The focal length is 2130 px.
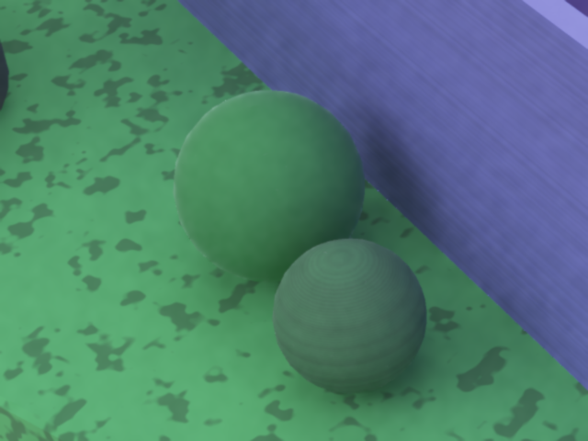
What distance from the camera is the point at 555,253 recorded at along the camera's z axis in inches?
22.29

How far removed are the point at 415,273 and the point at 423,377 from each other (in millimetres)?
46

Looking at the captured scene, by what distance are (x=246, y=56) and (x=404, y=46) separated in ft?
0.449

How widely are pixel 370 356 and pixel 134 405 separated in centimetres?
7.6

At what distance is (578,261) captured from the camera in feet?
1.822

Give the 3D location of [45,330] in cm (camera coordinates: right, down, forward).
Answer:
(-7.5, 3.3, 63.8)

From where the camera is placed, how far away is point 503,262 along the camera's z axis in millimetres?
601

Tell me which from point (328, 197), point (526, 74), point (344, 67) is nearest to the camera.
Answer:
point (526, 74)

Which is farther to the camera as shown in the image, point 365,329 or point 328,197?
point 328,197

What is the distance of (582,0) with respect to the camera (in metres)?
0.628

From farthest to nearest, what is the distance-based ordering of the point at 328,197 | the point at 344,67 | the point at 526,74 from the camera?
the point at 344,67 > the point at 328,197 > the point at 526,74

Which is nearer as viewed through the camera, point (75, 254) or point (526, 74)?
point (526, 74)

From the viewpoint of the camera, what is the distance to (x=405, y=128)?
625mm

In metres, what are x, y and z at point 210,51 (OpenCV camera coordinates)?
(-0.029, -0.059, 0.743)

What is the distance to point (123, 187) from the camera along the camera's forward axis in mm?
688

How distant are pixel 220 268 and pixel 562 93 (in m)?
0.161

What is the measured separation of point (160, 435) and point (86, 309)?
0.208 feet

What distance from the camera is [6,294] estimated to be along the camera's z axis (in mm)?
654

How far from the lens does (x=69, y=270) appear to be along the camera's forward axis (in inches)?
25.94

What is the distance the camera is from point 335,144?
2.012 feet

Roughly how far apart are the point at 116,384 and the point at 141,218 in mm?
77

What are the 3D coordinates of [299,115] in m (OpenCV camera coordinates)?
(0.001, -0.030, 0.612)
